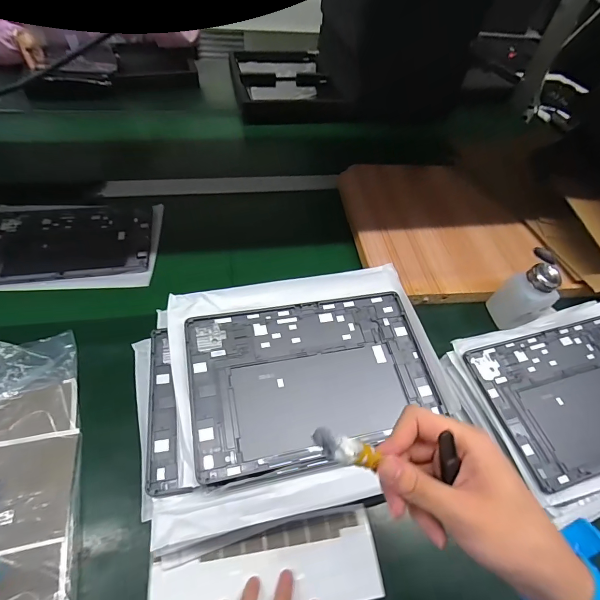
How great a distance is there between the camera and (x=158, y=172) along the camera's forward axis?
1164mm

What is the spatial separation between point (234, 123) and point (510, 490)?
116.5cm

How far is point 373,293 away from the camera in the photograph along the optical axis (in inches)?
17.83

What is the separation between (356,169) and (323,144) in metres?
0.309

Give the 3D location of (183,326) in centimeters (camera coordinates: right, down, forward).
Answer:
(-12.6, 2.8, 39.0)

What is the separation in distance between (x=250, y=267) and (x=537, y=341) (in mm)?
438

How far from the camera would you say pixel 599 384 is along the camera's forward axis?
461 mm

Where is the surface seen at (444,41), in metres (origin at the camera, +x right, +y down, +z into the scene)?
(0.343, -0.614, 0.862)

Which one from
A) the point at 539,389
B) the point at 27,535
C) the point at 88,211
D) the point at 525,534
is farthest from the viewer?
the point at 88,211

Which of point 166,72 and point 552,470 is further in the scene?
point 166,72

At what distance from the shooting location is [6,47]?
3.097ft

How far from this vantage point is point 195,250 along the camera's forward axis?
618mm

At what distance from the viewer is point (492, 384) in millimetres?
442

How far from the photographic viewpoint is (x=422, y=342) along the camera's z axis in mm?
414

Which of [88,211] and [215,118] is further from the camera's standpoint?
[215,118]

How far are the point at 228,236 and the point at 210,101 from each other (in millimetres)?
709

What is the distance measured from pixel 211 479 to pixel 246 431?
0.166ft

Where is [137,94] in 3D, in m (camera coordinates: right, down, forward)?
(-0.462, -0.585, 1.033)

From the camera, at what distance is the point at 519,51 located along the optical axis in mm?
1485

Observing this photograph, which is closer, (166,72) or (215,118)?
(166,72)

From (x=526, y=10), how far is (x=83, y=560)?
2026 mm

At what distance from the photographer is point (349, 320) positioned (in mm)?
428

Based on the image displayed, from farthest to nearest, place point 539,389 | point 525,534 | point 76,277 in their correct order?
point 76,277 > point 539,389 > point 525,534
